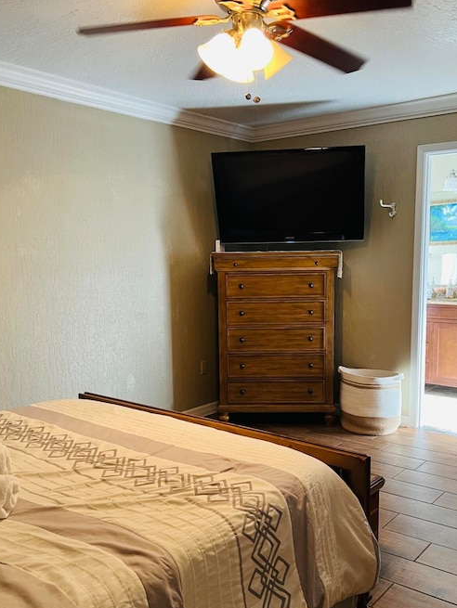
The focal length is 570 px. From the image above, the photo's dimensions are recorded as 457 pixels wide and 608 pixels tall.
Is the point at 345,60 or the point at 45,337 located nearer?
the point at 345,60

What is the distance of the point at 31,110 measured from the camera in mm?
3524

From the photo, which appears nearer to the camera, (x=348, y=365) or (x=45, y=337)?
(x=45, y=337)

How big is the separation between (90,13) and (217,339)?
111 inches

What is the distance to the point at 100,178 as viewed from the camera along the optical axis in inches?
154

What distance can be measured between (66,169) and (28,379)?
4.42ft

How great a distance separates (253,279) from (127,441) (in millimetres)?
2565

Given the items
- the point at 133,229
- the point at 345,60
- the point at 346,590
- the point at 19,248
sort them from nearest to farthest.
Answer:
the point at 346,590 < the point at 345,60 < the point at 19,248 < the point at 133,229

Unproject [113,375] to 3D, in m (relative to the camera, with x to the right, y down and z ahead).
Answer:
(-0.81, 0.51, 4.02)

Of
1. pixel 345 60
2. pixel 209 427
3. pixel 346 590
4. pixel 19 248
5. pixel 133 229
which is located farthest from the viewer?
pixel 133 229

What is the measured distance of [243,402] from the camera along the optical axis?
4.47 meters

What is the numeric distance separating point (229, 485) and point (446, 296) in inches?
198

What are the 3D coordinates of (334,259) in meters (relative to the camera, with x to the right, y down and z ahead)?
(0.82, -0.34, 4.36)

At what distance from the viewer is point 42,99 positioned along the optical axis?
11.7 ft

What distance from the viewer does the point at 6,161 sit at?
3402 mm

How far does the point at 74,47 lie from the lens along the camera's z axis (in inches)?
120

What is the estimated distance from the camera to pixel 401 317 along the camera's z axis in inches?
174

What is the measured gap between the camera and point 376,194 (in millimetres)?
4486

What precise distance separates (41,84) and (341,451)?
9.38 ft

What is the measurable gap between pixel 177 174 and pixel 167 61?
130 cm

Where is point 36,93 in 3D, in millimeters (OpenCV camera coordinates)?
(-1156, -1272, 3539)

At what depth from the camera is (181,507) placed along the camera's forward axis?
1.45 meters
